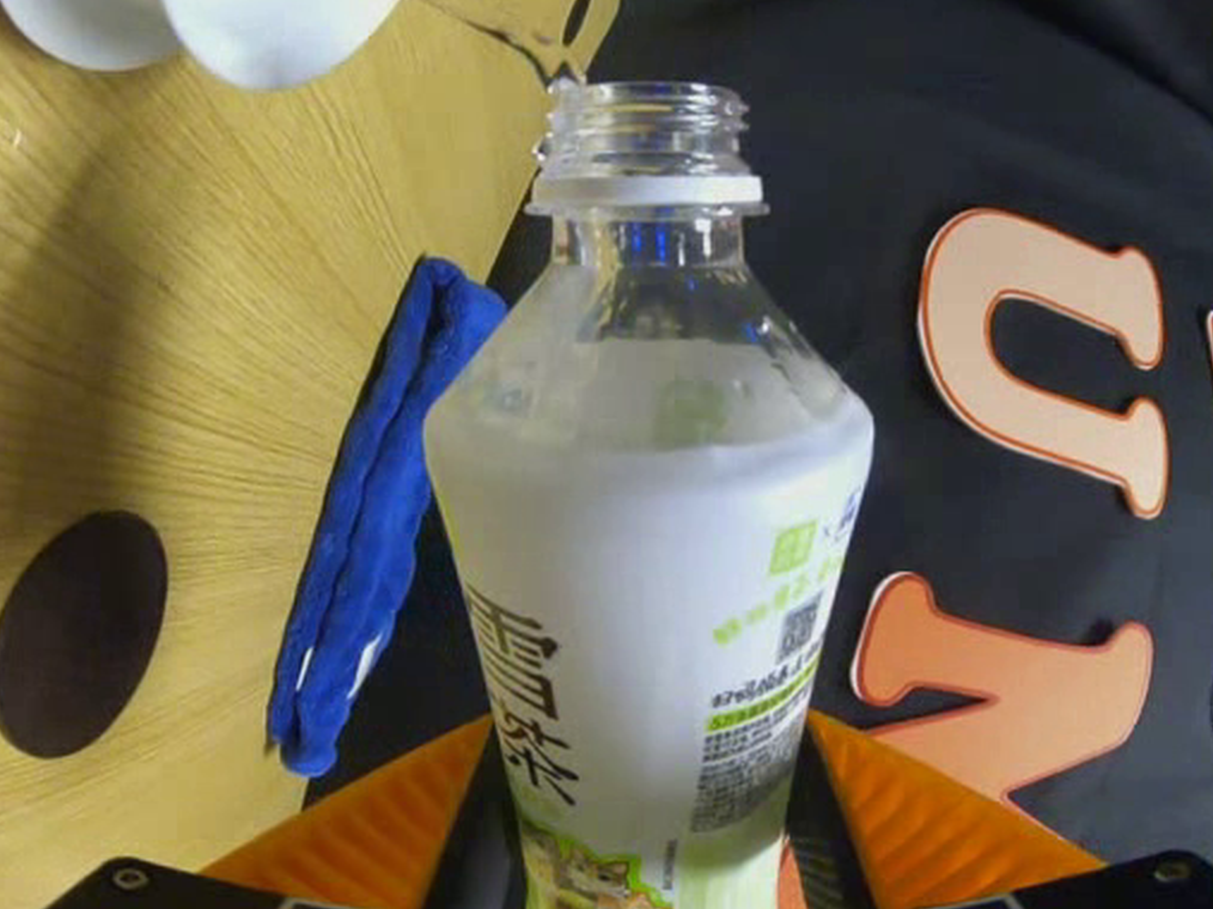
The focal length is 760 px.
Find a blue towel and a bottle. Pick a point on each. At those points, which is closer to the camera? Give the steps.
Blue towel: pixel (450, 309), depth ~ 46.1 cm
Bottle: pixel (642, 429), depth ~ 7.8 cm
Compare the depths: 7.8 < 46.1
Closer: bottle
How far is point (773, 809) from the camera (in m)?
0.109
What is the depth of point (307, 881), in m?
0.073
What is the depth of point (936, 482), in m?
0.596
